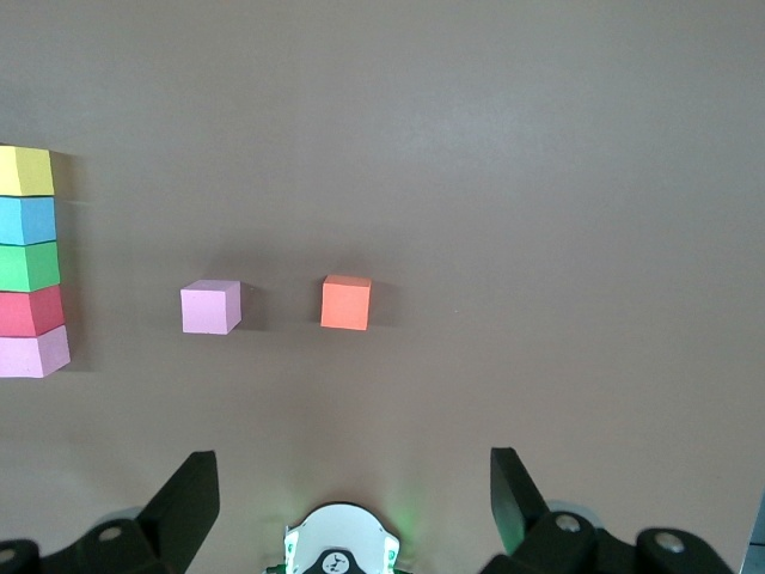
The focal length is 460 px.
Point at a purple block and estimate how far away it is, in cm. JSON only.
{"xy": [210, 304], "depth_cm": 60.9}
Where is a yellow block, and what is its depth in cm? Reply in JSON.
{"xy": [25, 166], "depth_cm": 58.8}
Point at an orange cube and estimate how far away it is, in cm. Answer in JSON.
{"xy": [347, 293], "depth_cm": 61.0}
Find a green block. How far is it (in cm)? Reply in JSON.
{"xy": [28, 266], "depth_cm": 60.9}
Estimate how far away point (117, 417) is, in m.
0.72
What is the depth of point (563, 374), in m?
0.70
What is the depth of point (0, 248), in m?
0.60
